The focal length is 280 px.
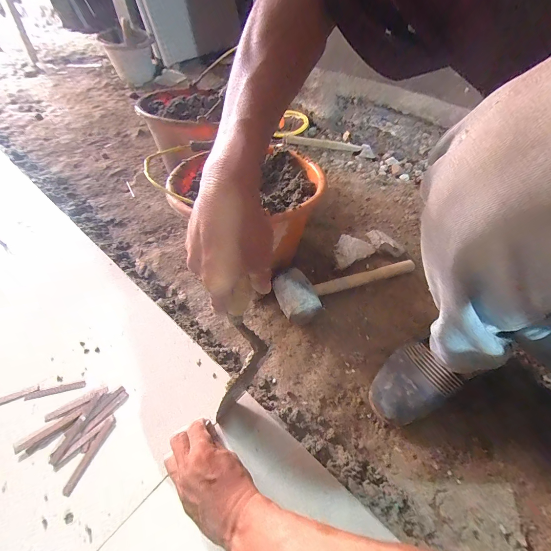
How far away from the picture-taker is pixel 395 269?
1.951ft

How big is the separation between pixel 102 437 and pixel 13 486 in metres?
0.103

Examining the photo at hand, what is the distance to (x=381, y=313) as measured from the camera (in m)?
0.554

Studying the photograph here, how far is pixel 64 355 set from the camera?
45.7 cm

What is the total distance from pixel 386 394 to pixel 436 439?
9.7 cm

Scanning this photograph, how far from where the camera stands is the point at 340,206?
779mm

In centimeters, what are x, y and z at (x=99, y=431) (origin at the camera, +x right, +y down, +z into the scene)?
(-24.2, 21.5, 38.4)

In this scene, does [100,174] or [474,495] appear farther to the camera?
[100,174]

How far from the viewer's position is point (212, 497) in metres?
0.281

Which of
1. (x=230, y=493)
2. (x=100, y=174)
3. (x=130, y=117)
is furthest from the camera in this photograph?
(x=130, y=117)

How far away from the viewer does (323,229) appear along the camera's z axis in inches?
28.29

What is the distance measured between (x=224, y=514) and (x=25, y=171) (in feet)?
3.745

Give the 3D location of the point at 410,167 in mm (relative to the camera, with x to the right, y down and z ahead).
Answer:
(463, -371, 955)

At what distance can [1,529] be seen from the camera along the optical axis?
0.320 metres

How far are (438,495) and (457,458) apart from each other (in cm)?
6.1

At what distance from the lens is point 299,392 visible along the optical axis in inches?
17.74

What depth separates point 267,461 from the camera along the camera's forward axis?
14.36 inches

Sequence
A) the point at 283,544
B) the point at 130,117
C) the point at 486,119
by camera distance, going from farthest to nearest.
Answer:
the point at 130,117
the point at 283,544
the point at 486,119

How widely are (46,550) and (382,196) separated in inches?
37.30

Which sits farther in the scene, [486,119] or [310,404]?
[310,404]

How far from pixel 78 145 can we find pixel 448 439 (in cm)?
138.8

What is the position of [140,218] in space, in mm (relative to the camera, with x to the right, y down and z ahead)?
(-359, -151, 740)

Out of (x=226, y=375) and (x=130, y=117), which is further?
(x=130, y=117)
